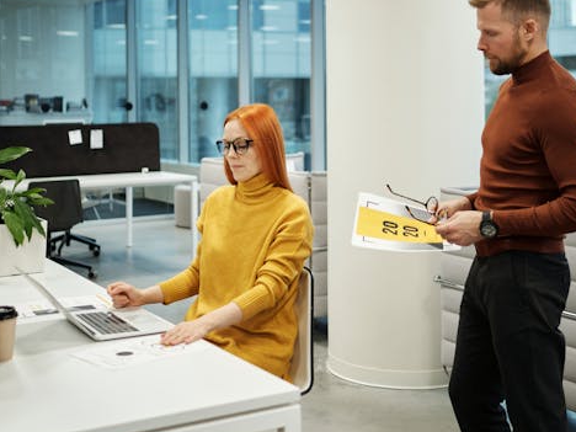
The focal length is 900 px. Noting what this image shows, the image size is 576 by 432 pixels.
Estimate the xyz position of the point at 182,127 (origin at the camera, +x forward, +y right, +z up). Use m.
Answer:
(10.53, -1.24, 1.04)

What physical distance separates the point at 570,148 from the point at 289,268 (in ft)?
2.63

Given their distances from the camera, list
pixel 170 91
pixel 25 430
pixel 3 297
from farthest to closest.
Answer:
pixel 170 91 → pixel 3 297 → pixel 25 430

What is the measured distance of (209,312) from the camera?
2520 millimetres

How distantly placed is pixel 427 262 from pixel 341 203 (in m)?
0.50

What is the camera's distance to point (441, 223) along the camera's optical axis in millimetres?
2290

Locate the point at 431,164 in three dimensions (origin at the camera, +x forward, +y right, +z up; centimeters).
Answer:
(405, 65, 23)

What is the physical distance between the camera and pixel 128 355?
6.61 feet

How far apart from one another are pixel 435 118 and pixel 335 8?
721 millimetres

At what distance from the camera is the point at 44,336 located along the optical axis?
7.24 feet

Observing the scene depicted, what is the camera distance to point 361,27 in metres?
4.08

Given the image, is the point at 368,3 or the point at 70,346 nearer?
the point at 70,346

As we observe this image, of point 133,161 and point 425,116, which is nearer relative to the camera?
point 425,116

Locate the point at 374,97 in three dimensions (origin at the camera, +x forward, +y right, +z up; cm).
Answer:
(406, 40, 54)

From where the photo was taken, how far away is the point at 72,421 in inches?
63.1

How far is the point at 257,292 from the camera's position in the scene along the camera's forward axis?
2375 millimetres

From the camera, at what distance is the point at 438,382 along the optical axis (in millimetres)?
4142

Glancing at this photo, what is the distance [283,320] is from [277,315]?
0.02 m

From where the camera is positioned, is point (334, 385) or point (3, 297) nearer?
point (3, 297)

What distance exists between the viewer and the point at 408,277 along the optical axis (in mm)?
4089

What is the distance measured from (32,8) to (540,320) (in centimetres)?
825

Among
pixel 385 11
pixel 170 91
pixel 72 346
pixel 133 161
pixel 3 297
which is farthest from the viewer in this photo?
pixel 170 91

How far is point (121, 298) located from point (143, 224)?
24.5ft
